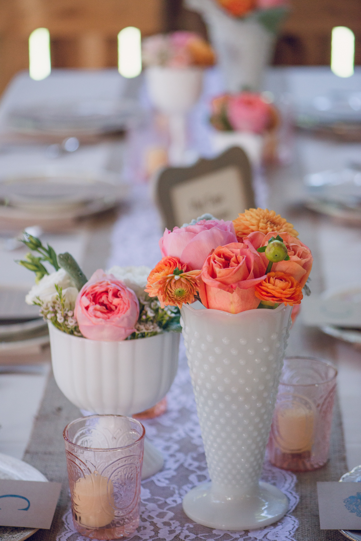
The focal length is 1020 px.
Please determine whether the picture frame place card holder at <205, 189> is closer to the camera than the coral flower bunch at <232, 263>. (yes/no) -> no
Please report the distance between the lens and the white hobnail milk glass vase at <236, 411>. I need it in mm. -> 912 millimetres
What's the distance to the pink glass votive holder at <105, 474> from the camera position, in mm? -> 907 millimetres
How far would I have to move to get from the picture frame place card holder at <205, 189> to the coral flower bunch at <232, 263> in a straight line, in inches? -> 23.0 inches
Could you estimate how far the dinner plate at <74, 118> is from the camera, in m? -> 2.117 metres
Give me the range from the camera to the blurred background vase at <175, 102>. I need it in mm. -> 2039 millimetres
